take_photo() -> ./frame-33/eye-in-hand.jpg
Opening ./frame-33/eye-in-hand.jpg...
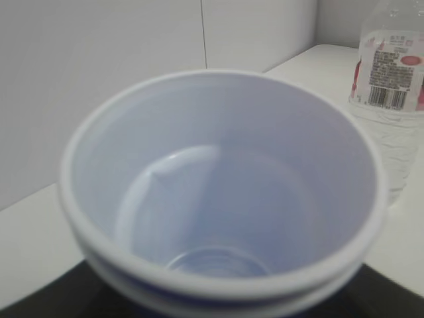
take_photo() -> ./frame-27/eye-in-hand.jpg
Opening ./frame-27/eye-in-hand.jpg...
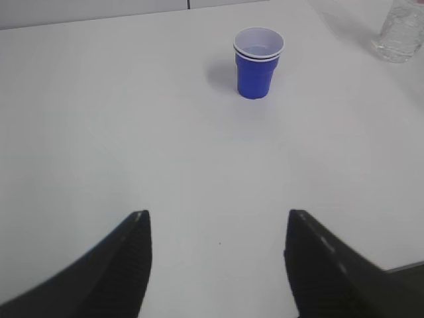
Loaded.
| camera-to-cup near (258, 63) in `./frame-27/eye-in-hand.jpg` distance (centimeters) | 43.9 |
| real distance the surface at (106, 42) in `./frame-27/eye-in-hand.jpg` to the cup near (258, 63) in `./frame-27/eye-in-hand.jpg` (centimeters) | 30.9 |
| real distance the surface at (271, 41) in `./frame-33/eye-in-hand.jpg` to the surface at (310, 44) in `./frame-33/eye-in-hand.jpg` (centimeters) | 16.9 |
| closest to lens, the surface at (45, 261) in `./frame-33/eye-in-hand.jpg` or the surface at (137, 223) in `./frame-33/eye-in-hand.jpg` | surface at (137, 223) in `./frame-33/eye-in-hand.jpg` |
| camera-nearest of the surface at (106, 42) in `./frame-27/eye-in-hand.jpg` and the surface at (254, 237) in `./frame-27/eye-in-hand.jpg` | surface at (254, 237) in `./frame-27/eye-in-hand.jpg` |
